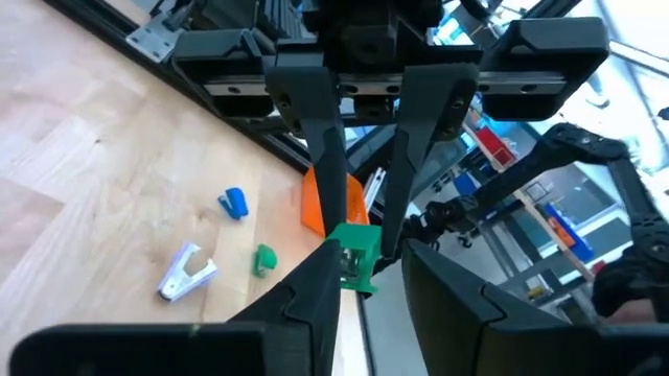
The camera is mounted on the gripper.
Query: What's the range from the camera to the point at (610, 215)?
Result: roughly 3230 mm
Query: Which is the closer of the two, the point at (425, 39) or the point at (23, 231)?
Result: the point at (425, 39)
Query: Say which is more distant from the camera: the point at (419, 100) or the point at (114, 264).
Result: the point at (114, 264)
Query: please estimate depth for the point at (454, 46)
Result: roughly 147 mm
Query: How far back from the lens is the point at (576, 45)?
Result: roughly 128 mm
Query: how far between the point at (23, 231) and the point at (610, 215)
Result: roughly 4145 mm
